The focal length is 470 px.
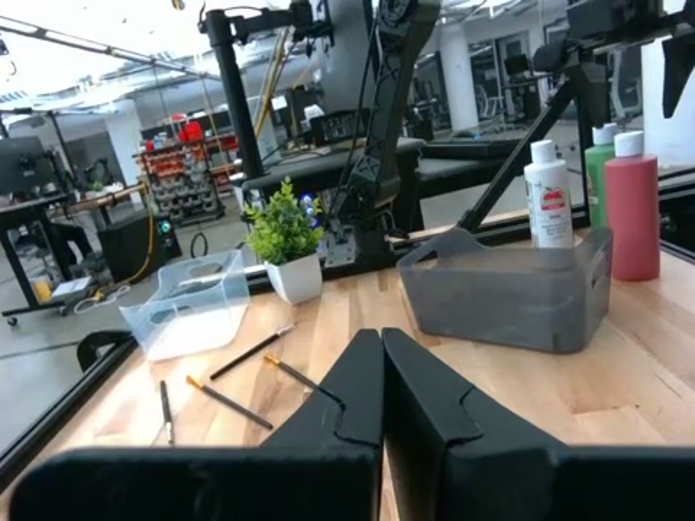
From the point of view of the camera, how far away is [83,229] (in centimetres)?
412.7

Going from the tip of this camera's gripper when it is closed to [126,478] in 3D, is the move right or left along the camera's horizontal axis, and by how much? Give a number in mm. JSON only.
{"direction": "left", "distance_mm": 24}

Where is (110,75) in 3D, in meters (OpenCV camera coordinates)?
(-2.339, -1.821, 4.554)

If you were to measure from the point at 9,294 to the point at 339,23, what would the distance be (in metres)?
4.926

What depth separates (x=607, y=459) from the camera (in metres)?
0.035

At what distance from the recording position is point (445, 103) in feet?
13.368

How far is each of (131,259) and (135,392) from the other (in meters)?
3.690

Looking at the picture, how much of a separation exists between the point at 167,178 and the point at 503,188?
173.96 inches

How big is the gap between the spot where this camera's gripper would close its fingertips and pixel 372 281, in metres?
0.614

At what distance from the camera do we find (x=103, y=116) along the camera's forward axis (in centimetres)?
463.5

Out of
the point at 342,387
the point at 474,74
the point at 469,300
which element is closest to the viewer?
the point at 342,387

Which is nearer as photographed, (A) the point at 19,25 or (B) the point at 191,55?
(A) the point at 19,25

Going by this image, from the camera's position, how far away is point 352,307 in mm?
641

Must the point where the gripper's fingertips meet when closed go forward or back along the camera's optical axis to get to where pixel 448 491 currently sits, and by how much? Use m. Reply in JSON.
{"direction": "back", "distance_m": 0.050}

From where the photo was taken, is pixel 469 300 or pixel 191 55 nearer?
pixel 469 300

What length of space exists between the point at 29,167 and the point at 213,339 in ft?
12.995

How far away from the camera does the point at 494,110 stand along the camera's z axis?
13.625ft

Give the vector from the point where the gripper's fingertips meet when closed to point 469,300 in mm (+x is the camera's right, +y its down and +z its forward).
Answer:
(116, 20, 371)

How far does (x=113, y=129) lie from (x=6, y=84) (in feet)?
3.301

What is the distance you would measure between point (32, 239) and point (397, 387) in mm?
4536

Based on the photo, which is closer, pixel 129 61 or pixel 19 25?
pixel 19 25

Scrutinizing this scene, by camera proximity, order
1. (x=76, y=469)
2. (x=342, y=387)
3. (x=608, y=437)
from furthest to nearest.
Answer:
(x=608, y=437), (x=342, y=387), (x=76, y=469)

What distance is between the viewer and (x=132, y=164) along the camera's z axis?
483.5 cm

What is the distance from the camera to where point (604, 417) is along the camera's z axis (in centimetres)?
34.2

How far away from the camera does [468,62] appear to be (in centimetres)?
400.9

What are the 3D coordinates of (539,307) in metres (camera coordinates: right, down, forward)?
(0.177, 0.044, 0.436)

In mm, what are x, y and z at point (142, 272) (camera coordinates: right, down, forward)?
(-1754, 106, 3954)
